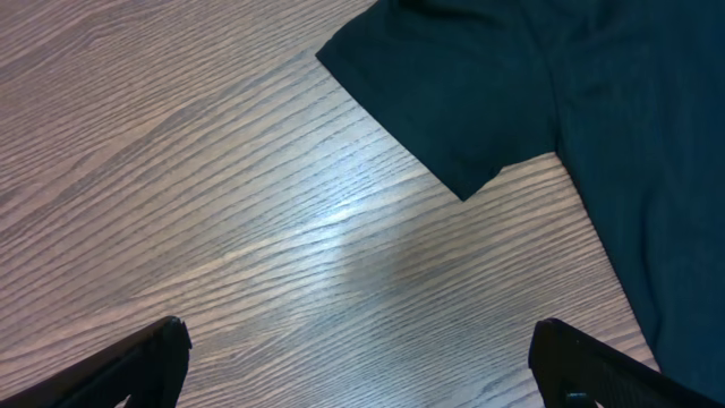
the black garment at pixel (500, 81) from gripper fingertips ... 0.237 meters
fingertip approach offset of the sleeve ... 0.218 meters
sideways move to the sleeve ... right 0.056 meters
gripper line to the sleeve, vertical (wrist cam) ... up 0.052 meters
